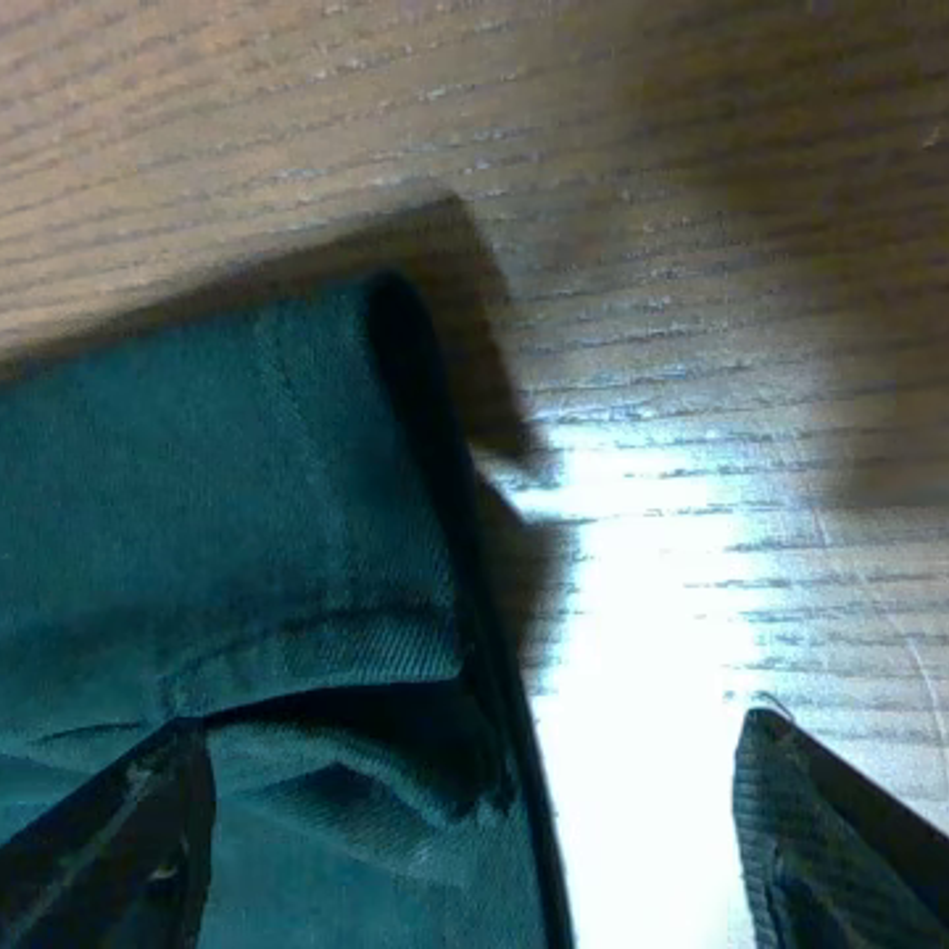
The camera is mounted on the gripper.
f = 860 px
- Where along the depth axis is the grey garment at 148,539, counting from the camera?
(A) 2.1cm (B) 7.5cm (C) 14.2cm (D) 3.9cm
- (C) 14.2cm
- Before grasping the grey garment at 148,539, what lateral and vertical alignment move is needed?
(A) 5.3cm to the left and 0.2cm up (B) 5.3cm to the right and 0.2cm up
- (A) 5.3cm to the left and 0.2cm up
